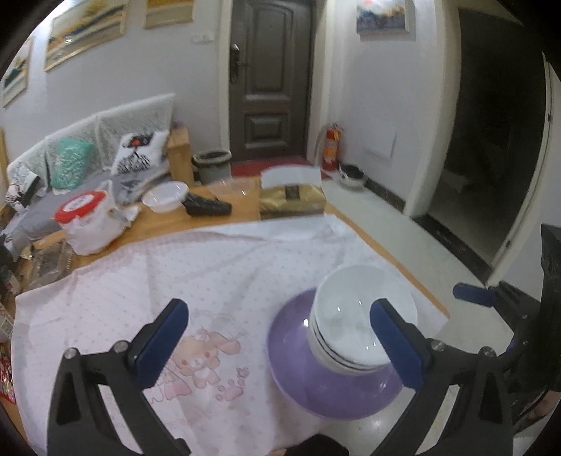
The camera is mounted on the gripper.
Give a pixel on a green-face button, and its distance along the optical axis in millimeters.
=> not in the image
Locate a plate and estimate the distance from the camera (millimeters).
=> 316,382, 217 mm
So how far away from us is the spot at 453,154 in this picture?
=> 1869 mm
